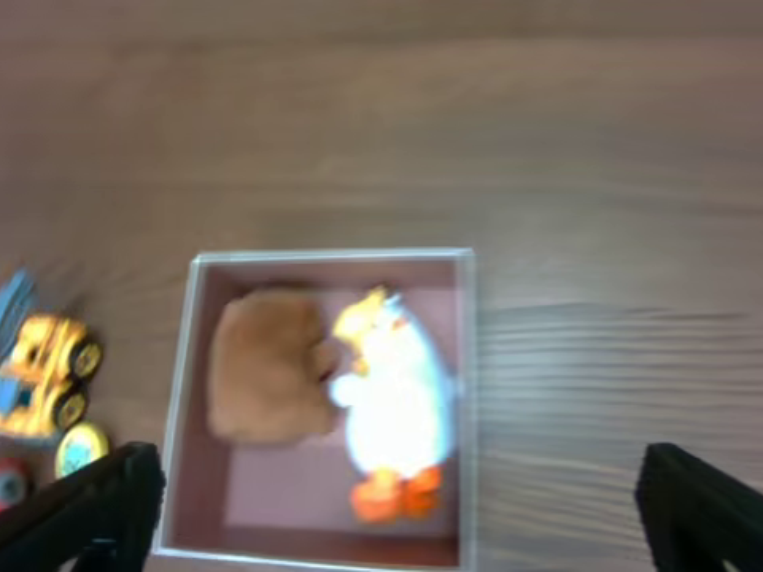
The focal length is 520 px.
The forward distance from the fingertips along the tool axis to the white duck plush located at <398, 391> is 7.9 in.
Relative to the jaws, the side-to-side position of the brown plush located at <274, 358> is 3.1 in left.
The depth of the brown plush located at <274, 358> is 13.4 in.
